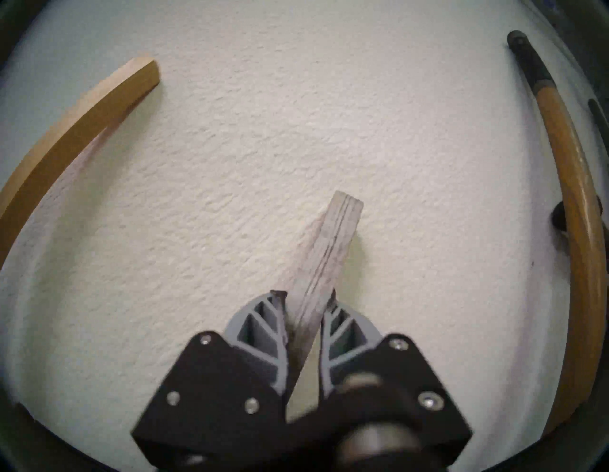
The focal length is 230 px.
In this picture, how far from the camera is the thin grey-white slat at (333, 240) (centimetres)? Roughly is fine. 12
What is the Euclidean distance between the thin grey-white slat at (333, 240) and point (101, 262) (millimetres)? 134
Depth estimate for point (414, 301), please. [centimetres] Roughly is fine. 14
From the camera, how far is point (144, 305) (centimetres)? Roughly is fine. 12
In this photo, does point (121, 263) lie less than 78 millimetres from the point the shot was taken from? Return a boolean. false
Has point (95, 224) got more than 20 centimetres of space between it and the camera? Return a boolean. false
